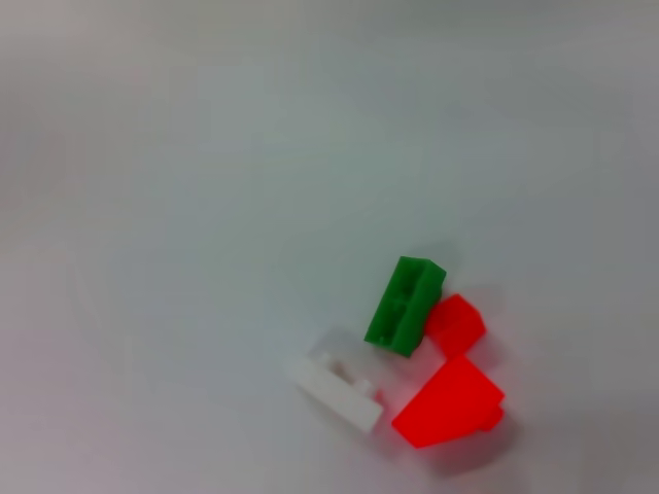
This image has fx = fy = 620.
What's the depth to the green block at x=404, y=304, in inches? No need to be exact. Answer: 8 in
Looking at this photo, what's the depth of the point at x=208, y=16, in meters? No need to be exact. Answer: 0.24 m
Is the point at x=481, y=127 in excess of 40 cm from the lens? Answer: no
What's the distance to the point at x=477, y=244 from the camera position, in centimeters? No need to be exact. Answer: 22 cm
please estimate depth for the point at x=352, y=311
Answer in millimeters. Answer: 216 mm
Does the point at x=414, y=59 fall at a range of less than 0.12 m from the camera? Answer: no
